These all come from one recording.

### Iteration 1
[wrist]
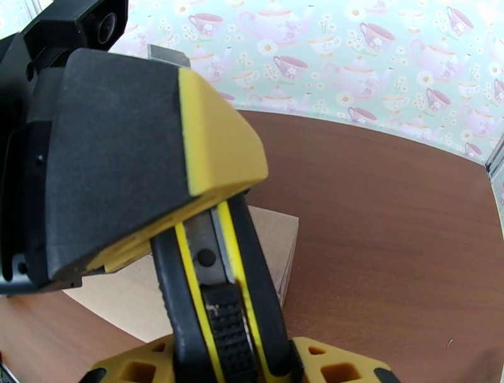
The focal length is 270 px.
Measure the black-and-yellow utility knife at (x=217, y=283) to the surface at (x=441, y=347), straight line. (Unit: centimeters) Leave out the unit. 39.2
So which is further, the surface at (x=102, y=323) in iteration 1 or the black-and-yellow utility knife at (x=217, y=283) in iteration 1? surface at (x=102, y=323) in iteration 1

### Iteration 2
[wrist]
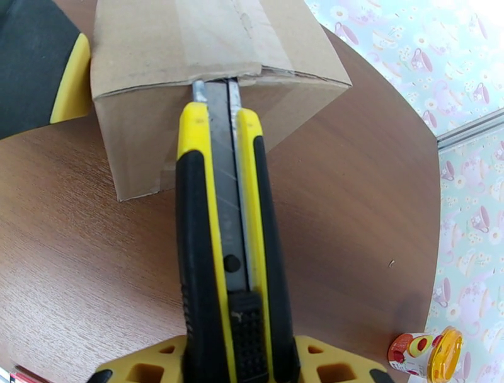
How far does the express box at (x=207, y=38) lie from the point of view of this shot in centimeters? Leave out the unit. 8.8
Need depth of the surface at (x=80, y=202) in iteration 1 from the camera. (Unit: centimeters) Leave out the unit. 4.3
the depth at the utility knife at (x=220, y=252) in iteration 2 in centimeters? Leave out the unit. 7.2

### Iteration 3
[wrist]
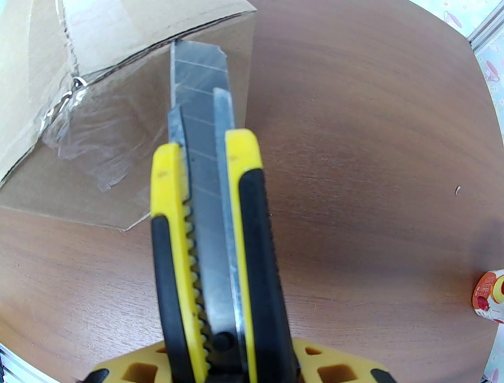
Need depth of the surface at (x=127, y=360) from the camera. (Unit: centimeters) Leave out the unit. 6.7

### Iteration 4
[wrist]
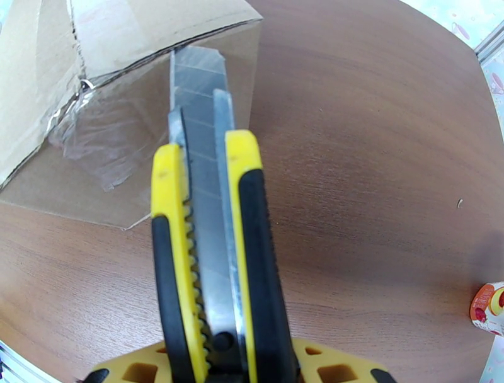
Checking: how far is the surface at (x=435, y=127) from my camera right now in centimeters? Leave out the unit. 25.2
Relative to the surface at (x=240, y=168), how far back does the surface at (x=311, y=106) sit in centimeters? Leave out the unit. 18.1
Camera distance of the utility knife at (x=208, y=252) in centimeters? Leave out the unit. 6.4

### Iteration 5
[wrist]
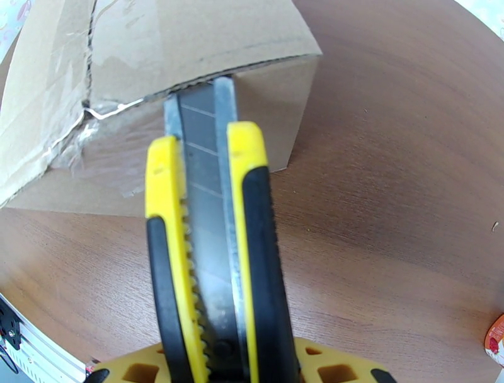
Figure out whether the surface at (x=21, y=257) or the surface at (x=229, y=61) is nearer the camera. surface at (x=229, y=61)
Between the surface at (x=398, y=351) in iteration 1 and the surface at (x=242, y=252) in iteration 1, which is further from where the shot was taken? surface at (x=398, y=351) in iteration 1
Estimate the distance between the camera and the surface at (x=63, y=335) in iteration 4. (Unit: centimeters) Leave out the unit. 20.4
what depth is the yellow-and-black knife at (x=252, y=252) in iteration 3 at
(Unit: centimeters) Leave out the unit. 5.9
